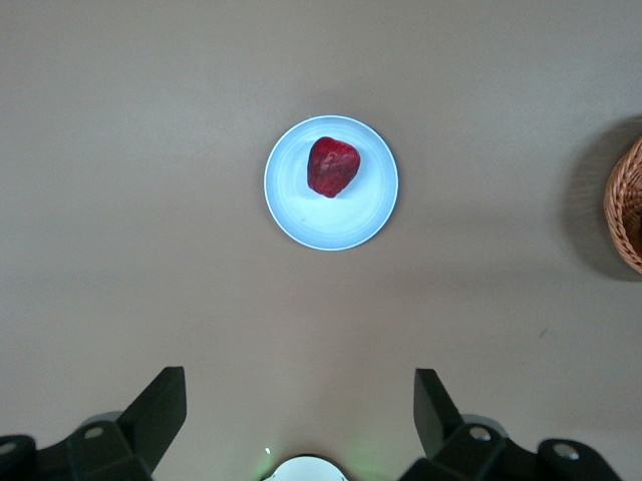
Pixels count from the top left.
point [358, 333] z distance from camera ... 650 millimeters
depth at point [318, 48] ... 562 millimeters
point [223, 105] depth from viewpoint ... 587 millimeters
